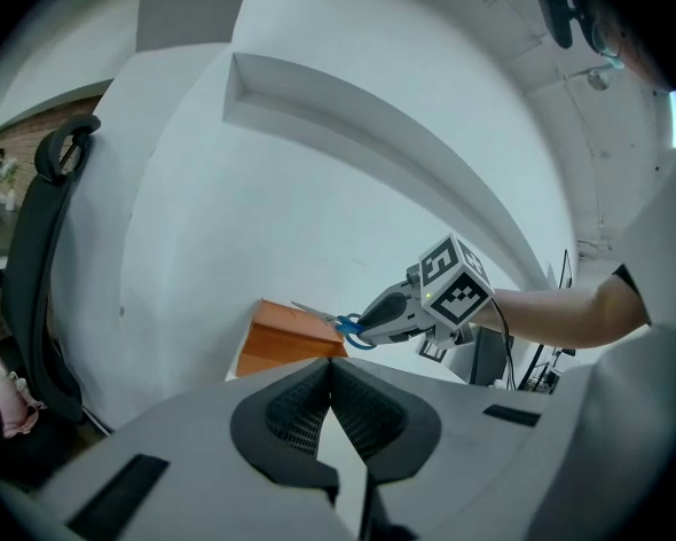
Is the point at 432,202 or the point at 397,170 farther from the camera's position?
the point at 432,202

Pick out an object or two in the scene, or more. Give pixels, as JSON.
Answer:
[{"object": "scissors", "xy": [330, 319]}]

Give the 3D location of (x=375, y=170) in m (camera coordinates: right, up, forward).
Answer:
(0.140, 0.372, 0.589)

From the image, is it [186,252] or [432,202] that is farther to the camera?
[432,202]

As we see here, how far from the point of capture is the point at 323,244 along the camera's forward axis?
56.8 cm

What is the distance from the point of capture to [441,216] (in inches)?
27.64

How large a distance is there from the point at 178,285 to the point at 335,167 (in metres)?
0.664

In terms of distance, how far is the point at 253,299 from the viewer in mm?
520

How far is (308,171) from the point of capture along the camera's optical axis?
524 millimetres

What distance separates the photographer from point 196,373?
0.471m

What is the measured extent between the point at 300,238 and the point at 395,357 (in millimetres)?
646

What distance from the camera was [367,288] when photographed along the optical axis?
2.076 ft

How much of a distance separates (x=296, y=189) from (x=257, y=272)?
29.4 centimetres

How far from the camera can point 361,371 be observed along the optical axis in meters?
0.087

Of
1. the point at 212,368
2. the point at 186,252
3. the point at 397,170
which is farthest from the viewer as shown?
the point at 397,170

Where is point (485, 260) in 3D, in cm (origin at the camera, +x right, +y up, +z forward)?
(85.3, 6.1, 84.0)

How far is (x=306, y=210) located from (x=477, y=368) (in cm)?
117.5

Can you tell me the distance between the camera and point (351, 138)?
21.58 inches
